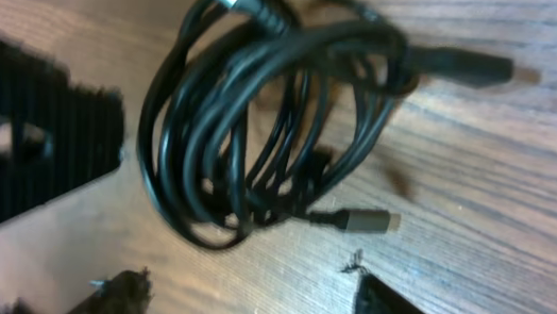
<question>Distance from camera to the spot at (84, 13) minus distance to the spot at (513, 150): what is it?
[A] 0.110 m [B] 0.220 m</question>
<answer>[A]</answer>
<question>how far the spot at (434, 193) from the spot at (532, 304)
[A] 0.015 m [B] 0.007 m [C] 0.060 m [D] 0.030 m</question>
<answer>[C]</answer>
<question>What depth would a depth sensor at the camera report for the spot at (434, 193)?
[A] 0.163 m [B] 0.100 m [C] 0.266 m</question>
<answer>[A]</answer>
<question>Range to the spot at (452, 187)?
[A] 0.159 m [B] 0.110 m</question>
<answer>[A]</answer>
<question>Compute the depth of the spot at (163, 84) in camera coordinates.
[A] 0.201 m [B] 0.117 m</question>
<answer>[B]</answer>
